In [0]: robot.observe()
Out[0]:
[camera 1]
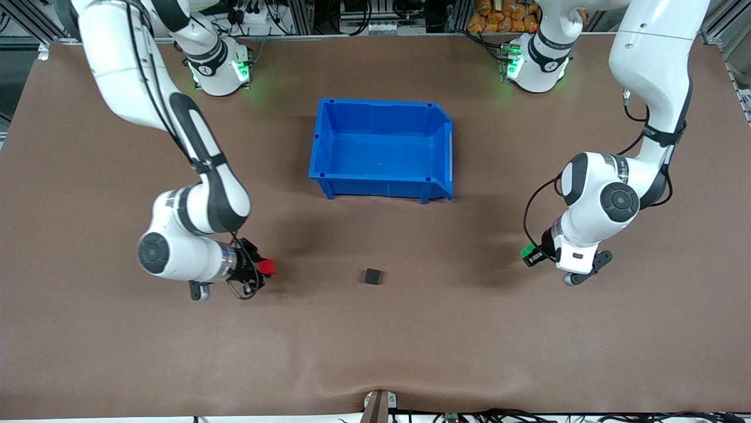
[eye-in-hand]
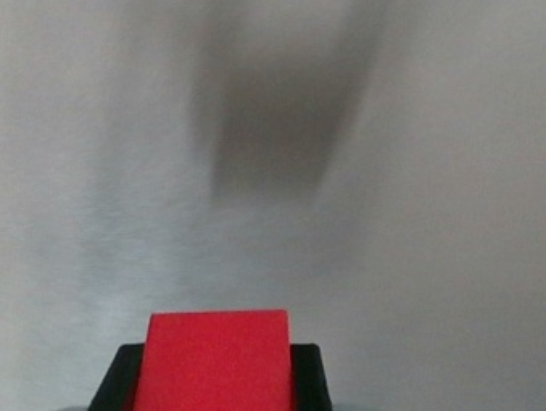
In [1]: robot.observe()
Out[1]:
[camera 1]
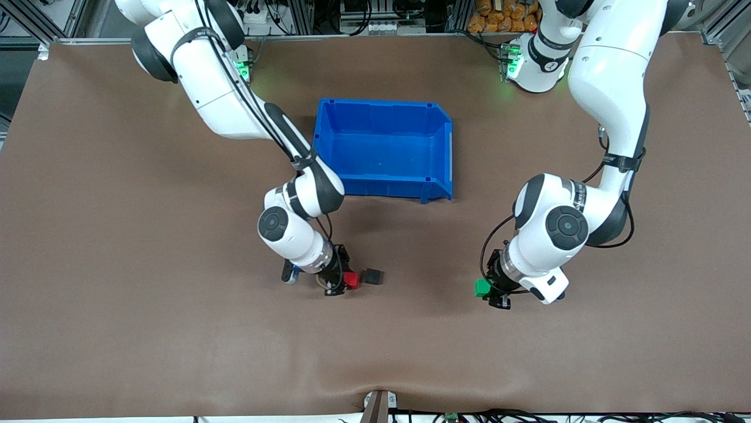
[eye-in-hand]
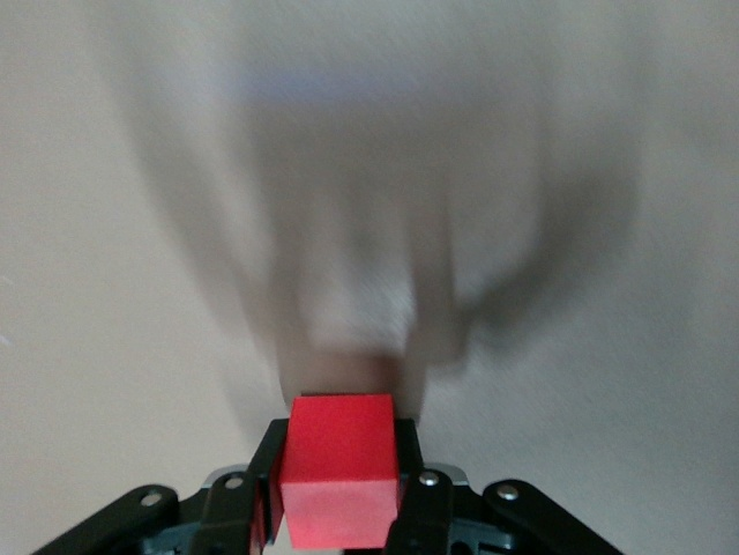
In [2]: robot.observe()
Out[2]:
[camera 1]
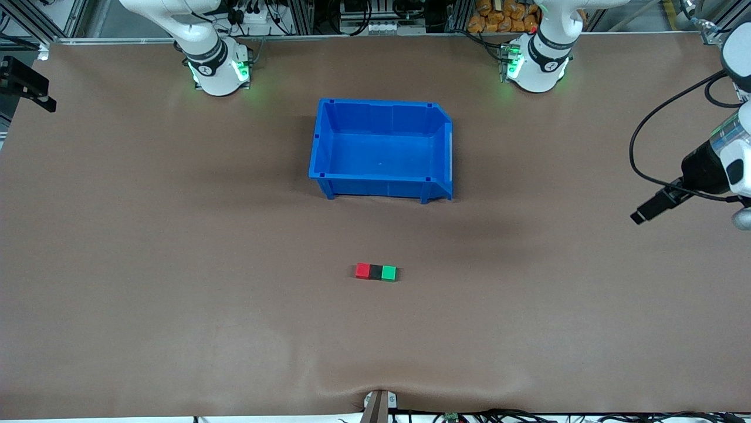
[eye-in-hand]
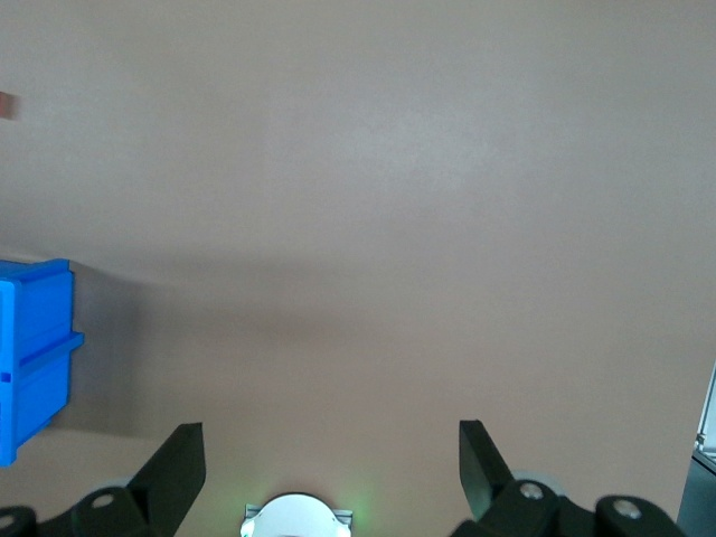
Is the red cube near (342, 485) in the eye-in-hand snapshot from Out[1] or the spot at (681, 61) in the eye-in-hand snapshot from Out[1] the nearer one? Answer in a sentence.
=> Looking at the red cube near (342, 485) in the eye-in-hand snapshot from Out[1] and the spot at (681, 61) in the eye-in-hand snapshot from Out[1], the camera sits closer to the spot at (681, 61) in the eye-in-hand snapshot from Out[1].
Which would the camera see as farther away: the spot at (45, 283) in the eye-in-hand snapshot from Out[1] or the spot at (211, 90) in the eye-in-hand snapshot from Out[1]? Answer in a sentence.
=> Comparing the spot at (211, 90) in the eye-in-hand snapshot from Out[1] and the spot at (45, 283) in the eye-in-hand snapshot from Out[1], the more distant object is the spot at (45, 283) in the eye-in-hand snapshot from Out[1].
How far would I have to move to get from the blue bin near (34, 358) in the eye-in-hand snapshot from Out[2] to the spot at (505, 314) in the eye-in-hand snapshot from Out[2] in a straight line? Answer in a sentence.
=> The spot at (505, 314) in the eye-in-hand snapshot from Out[2] lies at a distance from the blue bin near (34, 358) in the eye-in-hand snapshot from Out[2] of about 685 millimeters.
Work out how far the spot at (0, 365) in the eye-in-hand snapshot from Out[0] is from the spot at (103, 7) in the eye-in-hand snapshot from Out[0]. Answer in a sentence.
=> Measured in 3D, the distance from the spot at (0, 365) in the eye-in-hand snapshot from Out[0] to the spot at (103, 7) in the eye-in-hand snapshot from Out[0] is 143 millimeters.
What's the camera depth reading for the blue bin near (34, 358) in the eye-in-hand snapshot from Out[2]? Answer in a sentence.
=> From where the picture was taken, the blue bin near (34, 358) in the eye-in-hand snapshot from Out[2] is about 582 millimeters away.
